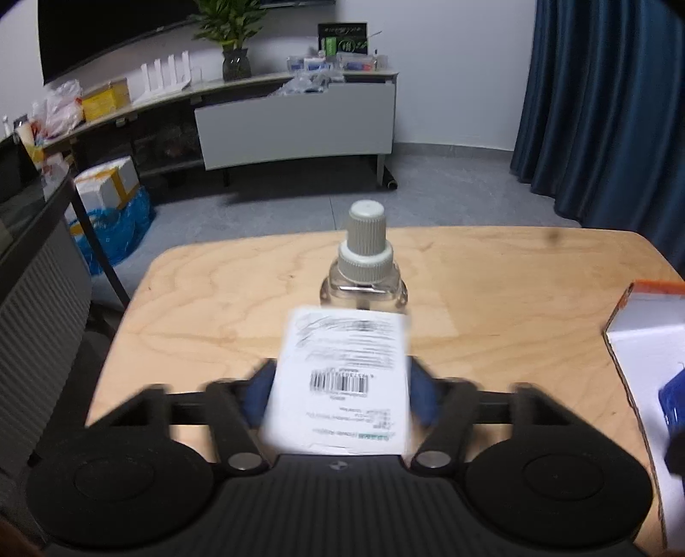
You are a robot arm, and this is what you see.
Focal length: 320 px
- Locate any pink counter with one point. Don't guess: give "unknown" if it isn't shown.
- unknown
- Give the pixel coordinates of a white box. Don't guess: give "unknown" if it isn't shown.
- x=342, y=376
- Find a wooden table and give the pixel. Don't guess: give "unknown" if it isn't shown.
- x=491, y=300
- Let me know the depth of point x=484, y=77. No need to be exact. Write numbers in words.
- one thousand one hundred twenty-eight millimetres
